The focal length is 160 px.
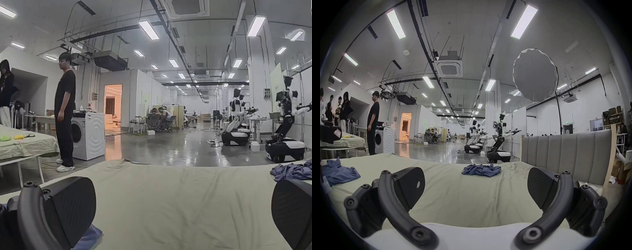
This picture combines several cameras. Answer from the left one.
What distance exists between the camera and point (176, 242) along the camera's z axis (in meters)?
0.377

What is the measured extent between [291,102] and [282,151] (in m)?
0.846

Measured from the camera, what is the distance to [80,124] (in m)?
2.616

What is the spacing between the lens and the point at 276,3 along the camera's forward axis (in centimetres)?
341.6

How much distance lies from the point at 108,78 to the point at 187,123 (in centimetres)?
462.5

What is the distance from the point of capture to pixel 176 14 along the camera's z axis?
10.352 feet

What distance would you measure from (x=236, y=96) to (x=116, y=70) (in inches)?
237.87

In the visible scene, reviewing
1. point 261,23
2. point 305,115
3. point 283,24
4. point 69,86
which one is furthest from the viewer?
point 283,24

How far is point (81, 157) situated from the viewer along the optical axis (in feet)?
8.726

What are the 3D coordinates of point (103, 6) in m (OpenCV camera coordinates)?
(-2.392, -4.621, 5.008)

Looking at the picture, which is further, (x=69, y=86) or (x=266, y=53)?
(x=266, y=53)

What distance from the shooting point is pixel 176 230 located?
43.1cm

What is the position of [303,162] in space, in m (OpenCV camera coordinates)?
(1.031, 0.327, 0.779)

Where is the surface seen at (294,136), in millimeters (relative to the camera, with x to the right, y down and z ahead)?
(3412, 435, 2904)

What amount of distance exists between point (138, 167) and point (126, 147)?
3.180 metres

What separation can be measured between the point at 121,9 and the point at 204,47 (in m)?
4.700

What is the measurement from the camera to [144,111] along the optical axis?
7.738 meters

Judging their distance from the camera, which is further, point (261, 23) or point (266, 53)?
point (266, 53)

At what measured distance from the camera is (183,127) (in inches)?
301.18

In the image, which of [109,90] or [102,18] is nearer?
[102,18]

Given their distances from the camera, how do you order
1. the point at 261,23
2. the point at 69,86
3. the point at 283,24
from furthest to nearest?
the point at 283,24
the point at 261,23
the point at 69,86

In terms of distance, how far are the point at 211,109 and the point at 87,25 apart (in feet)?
24.785

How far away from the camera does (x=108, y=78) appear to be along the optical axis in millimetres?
7796
